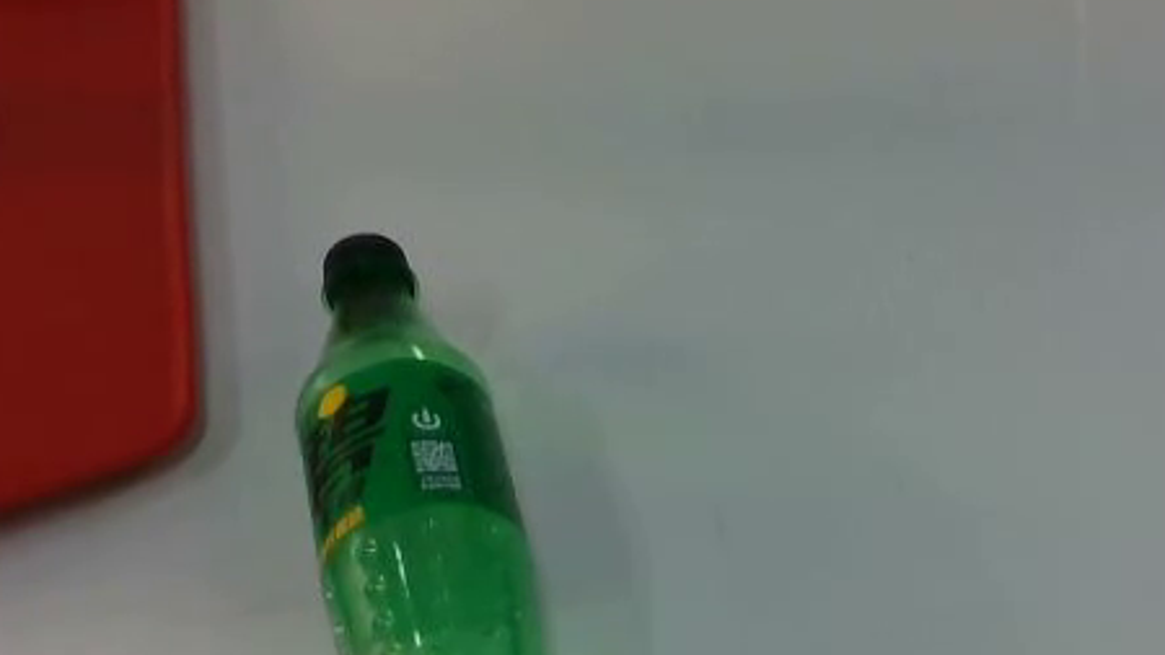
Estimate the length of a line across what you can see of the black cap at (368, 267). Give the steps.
Physical size ≈ 2.8 cm
Edge pixels: (324, 275), (408, 261)
Apparent size = √((408 − 324)² + (275 − 261)²) = 85 px
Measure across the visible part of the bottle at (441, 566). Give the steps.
Physical size ≈ 5.6 cm
Edge pixels: (326, 584), (528, 553)
Apparent size = √((528 − 326)² + (584 − 553)²) = 204 px
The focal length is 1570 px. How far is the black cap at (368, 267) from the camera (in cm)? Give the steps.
Depth = focal length × physical size ÷ apparent size = 1570 × 2.8 ÷ 85 = 51.7 cm
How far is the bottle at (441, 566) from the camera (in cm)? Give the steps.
Depth = focal length × physical size ÷ apparent size = 1570 × 5.6 ÷ 204 = 43.1 cm
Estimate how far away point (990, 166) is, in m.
0.622
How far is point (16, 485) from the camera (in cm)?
50.8
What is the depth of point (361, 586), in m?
0.429
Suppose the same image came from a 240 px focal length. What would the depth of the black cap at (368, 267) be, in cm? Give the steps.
Depth = focal length × physical size ÷ apparent size = 240 × 2.8 ÷ 85 = 7.9 cm
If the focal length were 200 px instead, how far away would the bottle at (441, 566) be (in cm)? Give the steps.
Depth = focal length × physical size ÷ apparent size = 200 × 5.6 ÷ 204 = 5.5 cm
